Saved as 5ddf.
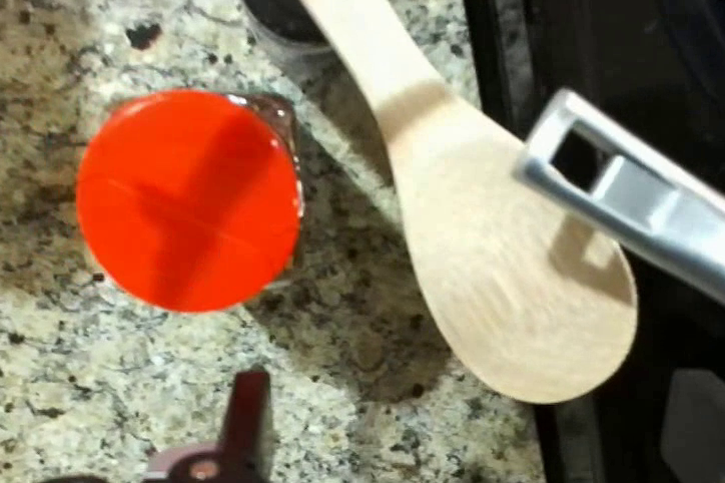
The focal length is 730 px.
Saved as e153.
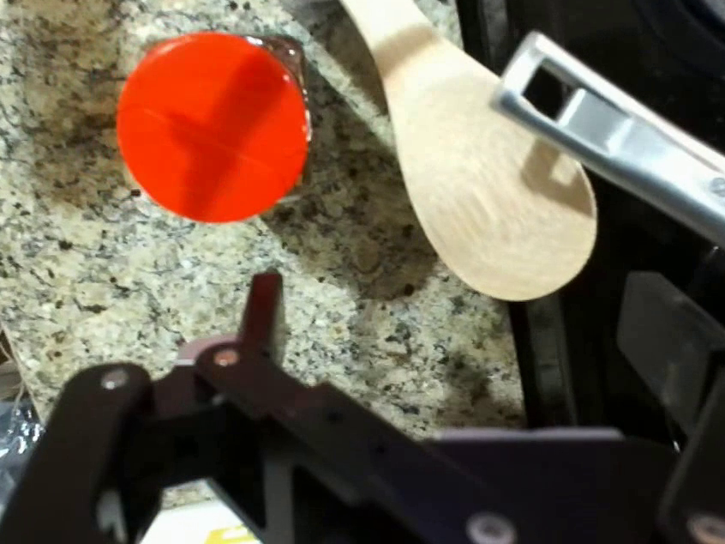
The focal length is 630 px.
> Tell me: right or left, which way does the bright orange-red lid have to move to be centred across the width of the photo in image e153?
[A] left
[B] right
[B]
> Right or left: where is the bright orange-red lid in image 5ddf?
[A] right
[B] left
[B]
